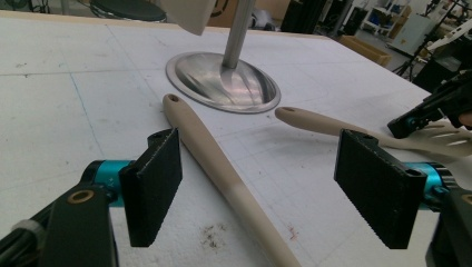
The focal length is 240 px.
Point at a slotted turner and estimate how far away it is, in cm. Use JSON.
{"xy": [440, 139], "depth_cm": 31.2}
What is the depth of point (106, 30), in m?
0.33
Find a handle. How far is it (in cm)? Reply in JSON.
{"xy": [197, 139], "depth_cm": 18.7}
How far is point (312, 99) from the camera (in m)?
0.34
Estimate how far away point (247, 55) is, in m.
0.40
